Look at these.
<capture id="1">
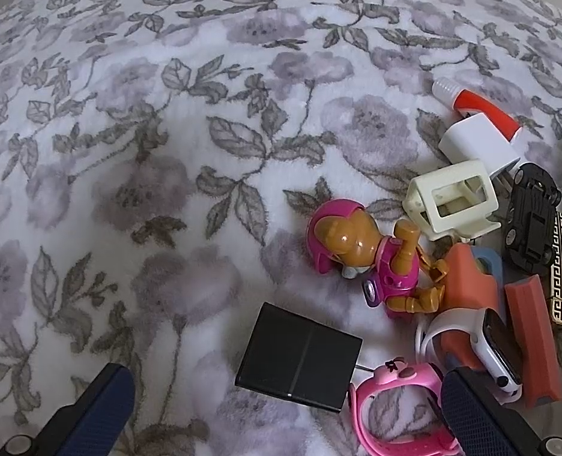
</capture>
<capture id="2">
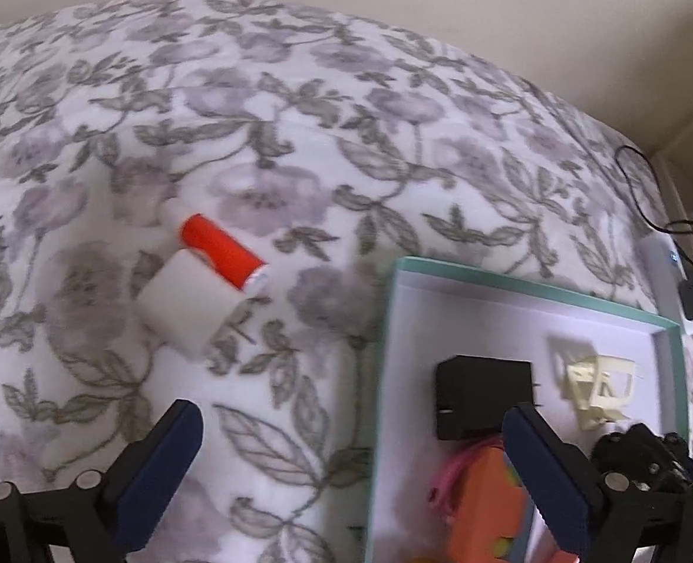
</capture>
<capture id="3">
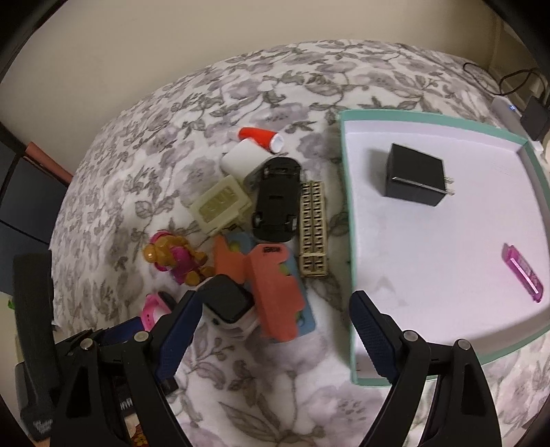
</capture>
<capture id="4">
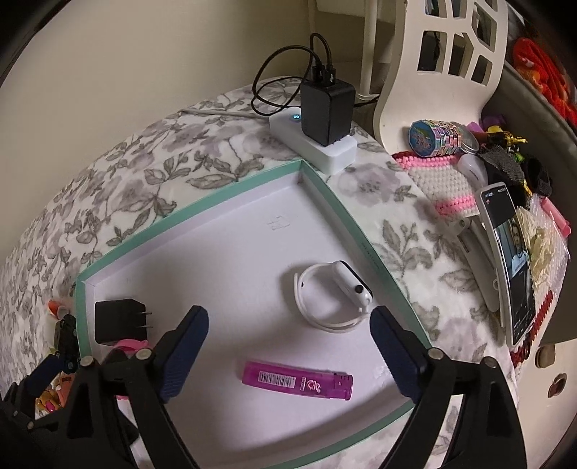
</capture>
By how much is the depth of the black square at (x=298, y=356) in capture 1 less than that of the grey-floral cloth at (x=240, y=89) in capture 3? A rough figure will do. 124 millimetres
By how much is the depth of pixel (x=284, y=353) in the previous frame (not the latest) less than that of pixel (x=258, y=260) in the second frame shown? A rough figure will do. 26 millimetres
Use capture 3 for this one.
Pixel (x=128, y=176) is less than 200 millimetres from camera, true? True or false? False
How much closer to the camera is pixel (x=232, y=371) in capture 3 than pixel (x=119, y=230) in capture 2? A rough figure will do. 34 millimetres
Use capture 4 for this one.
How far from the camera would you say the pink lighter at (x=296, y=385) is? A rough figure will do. 134 millimetres
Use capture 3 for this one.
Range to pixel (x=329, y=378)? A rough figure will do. 131 millimetres
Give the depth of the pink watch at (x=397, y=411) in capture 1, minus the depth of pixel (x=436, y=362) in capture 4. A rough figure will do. 108 millimetres
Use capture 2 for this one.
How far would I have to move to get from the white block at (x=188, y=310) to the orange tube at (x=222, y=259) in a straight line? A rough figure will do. 31 millimetres
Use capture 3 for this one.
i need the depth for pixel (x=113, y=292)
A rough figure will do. 224 millimetres
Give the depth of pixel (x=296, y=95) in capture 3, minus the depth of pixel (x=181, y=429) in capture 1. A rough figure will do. 70 millimetres
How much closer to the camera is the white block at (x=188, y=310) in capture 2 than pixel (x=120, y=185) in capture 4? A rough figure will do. 108 millimetres
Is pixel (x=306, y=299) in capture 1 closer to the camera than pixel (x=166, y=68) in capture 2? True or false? True
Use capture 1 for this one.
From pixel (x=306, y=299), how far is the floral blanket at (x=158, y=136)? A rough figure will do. 160 millimetres
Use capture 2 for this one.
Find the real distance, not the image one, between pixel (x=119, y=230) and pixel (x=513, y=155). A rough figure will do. 311 millimetres
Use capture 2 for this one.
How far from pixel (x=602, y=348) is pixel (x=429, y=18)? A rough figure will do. 391 millimetres
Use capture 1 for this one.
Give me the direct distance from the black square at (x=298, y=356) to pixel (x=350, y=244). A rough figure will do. 58 millimetres
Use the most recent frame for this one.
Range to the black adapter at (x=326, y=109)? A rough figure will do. 170 millimetres
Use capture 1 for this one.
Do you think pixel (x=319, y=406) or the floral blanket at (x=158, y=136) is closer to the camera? Pixel (x=319, y=406)
